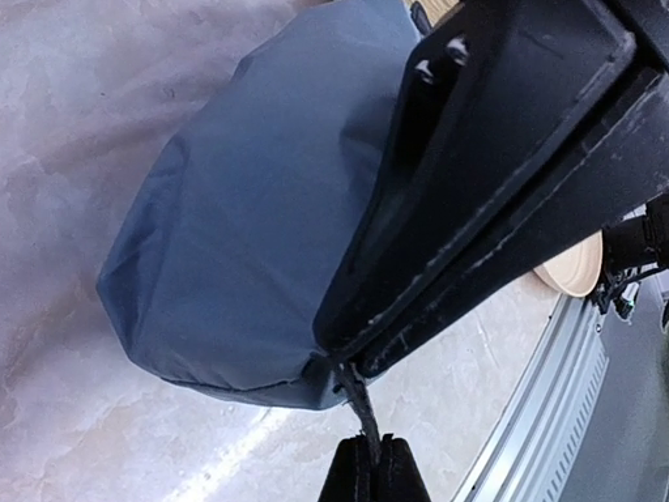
pixel (115, 136) depth from viewpoint: 0.194 m
pixel (541, 379) depth from viewpoint: 0.366 m
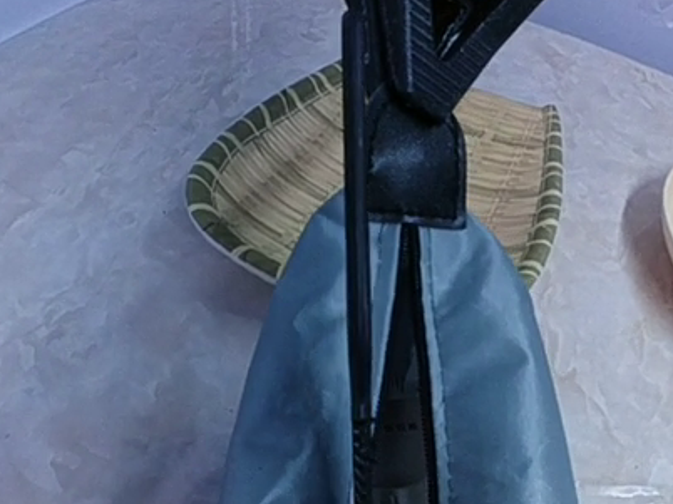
pixel (71, 186) depth from viewpoint: 0.312 m
pixel (544, 379) depth from viewpoint: 0.126 m
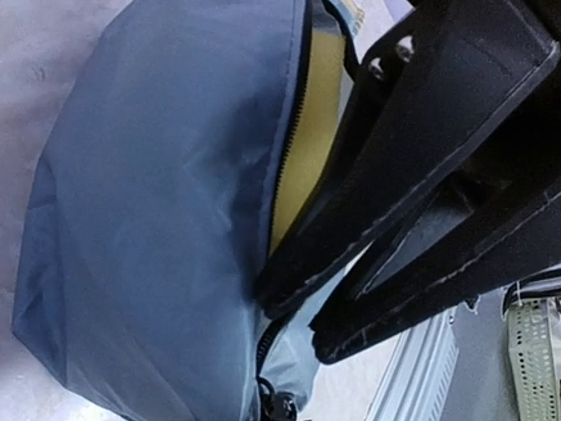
pixel (546, 284) depth from viewpoint: 0.744 m
pixel (181, 257) depth from viewpoint: 0.100 m
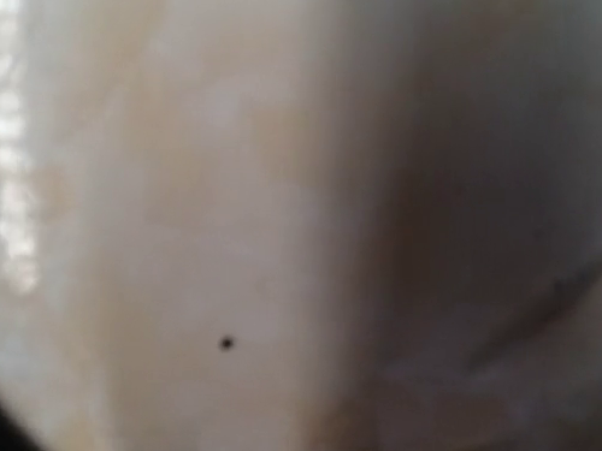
pixel (467, 389) depth from viewpoint: 0.082 m
pixel (1, 155) depth from viewpoint: 0.062 m
